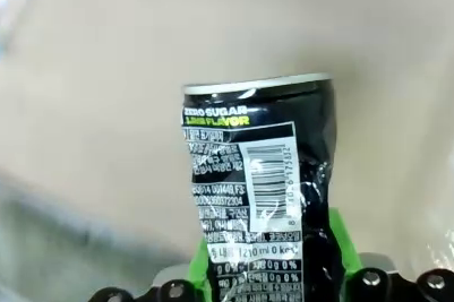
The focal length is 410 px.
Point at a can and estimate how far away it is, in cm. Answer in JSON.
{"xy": [259, 135], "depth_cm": 11.2}
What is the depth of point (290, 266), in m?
0.122
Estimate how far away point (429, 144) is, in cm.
26.1
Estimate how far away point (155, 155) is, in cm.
29.2
